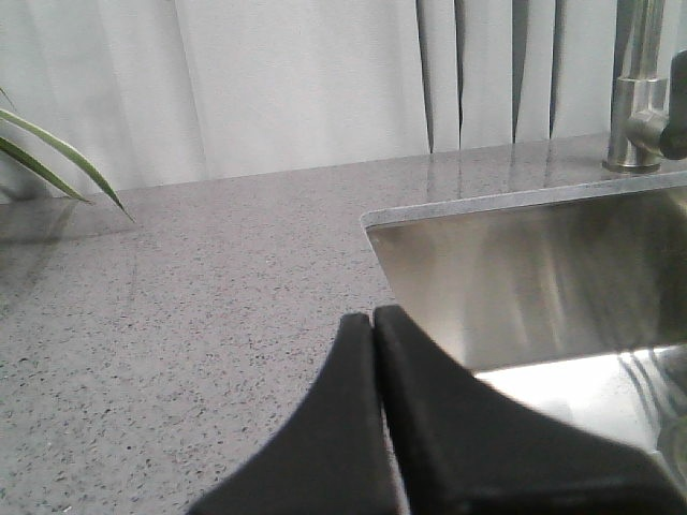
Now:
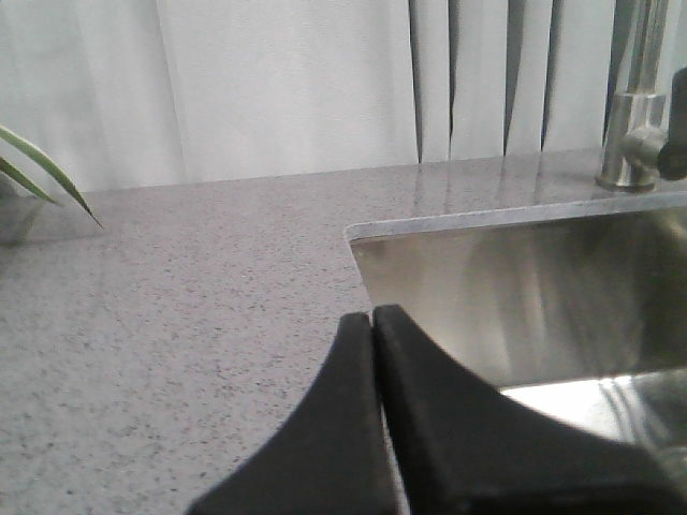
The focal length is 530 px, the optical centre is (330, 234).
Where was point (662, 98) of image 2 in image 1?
[664, 82]
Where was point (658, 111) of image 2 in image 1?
[660, 94]
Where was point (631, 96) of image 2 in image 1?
[633, 81]
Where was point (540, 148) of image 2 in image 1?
[548, 135]
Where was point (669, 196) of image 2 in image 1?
[674, 176]
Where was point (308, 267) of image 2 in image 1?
[328, 252]
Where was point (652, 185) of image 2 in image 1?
[657, 165]
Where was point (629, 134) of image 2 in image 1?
[633, 117]
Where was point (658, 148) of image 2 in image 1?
[660, 130]
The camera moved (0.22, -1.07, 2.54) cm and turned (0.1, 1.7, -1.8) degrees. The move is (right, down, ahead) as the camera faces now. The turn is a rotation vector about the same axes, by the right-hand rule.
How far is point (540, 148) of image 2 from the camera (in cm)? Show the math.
Same point in image 1: (548, 135)
Lens distortion: small
With the camera's turn undone = (548, 135) rotated by (-0.1, -1.7, 1.8) degrees = (533, 144)
Shift in x = 533 − 540 = -7 px, too small to triangulate
Estimated depth ≈ 64.6 cm
